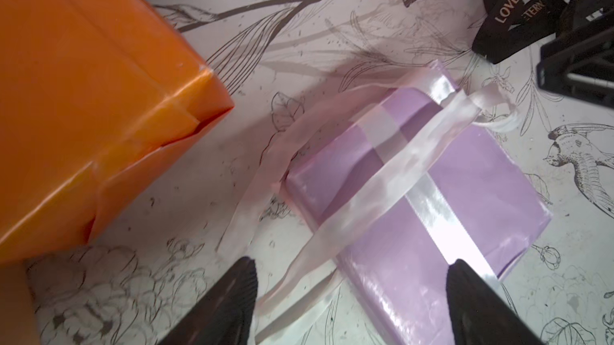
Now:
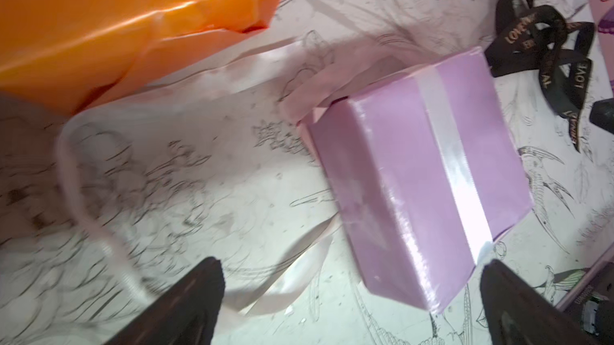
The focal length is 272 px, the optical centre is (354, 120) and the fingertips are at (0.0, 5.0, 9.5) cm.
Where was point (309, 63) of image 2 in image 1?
[280, 126]
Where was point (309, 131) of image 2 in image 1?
[287, 195]
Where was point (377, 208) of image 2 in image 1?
[348, 274]
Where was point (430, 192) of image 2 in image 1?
[400, 243]
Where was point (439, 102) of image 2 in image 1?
[393, 141]
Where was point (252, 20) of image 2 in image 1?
[194, 124]
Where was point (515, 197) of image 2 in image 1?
[521, 216]
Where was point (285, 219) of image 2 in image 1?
[285, 285]
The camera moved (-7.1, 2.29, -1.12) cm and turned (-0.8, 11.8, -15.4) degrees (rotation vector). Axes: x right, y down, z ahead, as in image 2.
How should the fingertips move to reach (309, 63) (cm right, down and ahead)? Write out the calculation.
In image 1: (280, 126)
Lens distortion: small
Corrected for the turn = (280, 126) rotated by (0.8, -11.8, 15.4) degrees = (218, 93)
Parallax in x = 218 - 309 = -91 px
Pixels from centre = 218 - 354 = -136 px
Depth = (focal length * move right - pixels from centre * move ahead) / parallax = (272 * (-7.1) - (-136) * (-1.12)) / (-91) = (-1931.2 - 152.32) / (-91) = -2083.52 / (-91) = 22.9 cm
Right of the camera ≈ -3.8 cm
Down from the camera ≈ -4.5 cm
Offset = (right, down, depth) - fingertips = (-3.8, -4.5, 22.9) - (0.0, 5.0, 9.5) = (-3.8, -9.5, 13.4) cm
Would the fingertips close on that exact spot? no
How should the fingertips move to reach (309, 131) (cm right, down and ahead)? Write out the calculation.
In image 1: (287, 195)
Lens distortion: small
Corrected for the turn = (287, 195) rotated by (0.8, -11.8, 15.4) degrees = (205, 167)
Parallax in x = 205 - 309 = -104 px
Pixels from centre = 205 - 354 = -149 px
Depth = (focal length * move right - pixels from centre * move ahead) / parallax = (272 * (-7.1) - (-149) * (-1.12)) / (-104) = (-1931.2 - 166.88) / (-104) = -2098.08 / (-104) = 20.2 cm
Right of the camera = (x - centre x) * depth / focal length = (309 - 354) * 20.2 / 272 = -3.3 cm
Down from the camera = (y - centre y) * depth / focal length = (131 - 120) * 20.2 / 272 = 0.8 cm
Offset = (right, down, depth) - fingertips = (-3.3, 0.8, 20.2) - (0.0, 5.0, 9.5) = (-3.3, -4.2, 10.7) cm
Would the fingertips close on that exact spot? no
